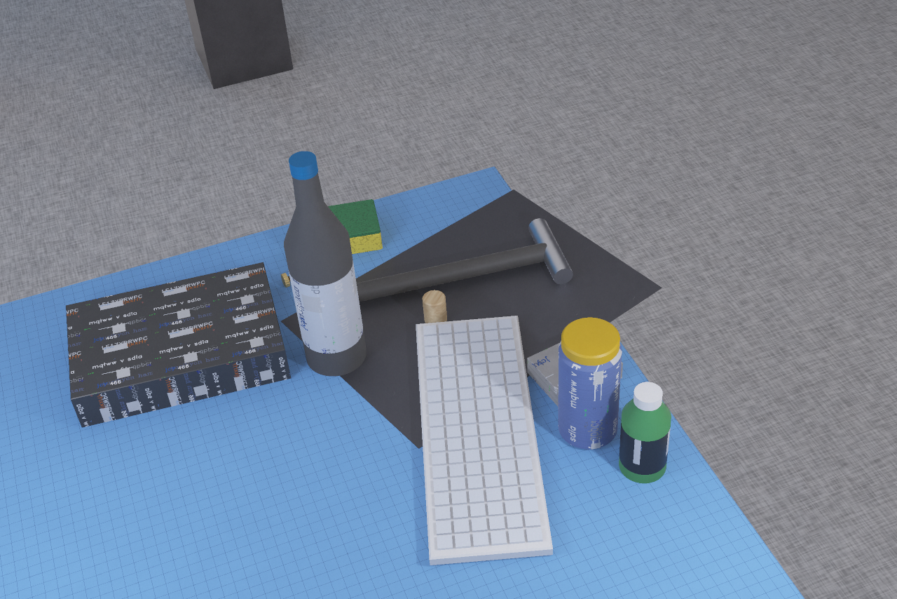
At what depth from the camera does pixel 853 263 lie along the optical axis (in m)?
2.62

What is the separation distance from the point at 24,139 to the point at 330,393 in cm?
205.1

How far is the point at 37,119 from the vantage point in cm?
323.8

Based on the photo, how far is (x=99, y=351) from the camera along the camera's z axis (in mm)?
1454

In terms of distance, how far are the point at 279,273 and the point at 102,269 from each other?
1.27m

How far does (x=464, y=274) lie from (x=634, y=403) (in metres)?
0.38

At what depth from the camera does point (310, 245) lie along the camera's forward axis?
1.34 meters

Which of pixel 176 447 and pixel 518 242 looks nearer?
pixel 176 447

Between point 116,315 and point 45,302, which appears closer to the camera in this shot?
point 116,315

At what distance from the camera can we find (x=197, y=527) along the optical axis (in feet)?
4.31

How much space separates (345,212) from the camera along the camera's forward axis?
165.3cm

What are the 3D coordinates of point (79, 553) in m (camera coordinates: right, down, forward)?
(-0.401, 0.276, 1.296)

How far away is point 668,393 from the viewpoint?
2369 mm

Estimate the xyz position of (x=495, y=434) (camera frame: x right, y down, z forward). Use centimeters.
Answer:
(5.4, 15.5, 136.7)

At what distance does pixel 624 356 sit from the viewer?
146.6 centimetres

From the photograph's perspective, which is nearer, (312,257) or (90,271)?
(312,257)

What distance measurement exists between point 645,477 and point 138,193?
6.480 feet
